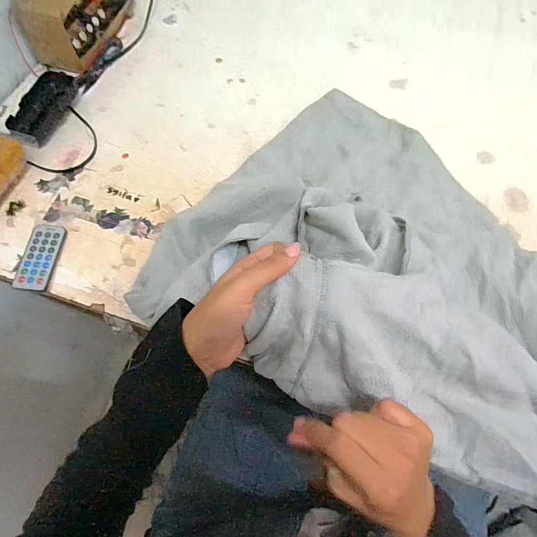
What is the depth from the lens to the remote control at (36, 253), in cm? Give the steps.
Edge pixels: (52, 224), (27, 290)
Physical span across the line of sight ≈ 8.2 cm
Span in pixels = √((52 − 27)² + (290 − 224)²) = 71 px
Focal length ≈ 350 px
Distance = focal length × physical span ÷ span in pixels = 350 × 8.2 ÷ 71 = 40.4 cm
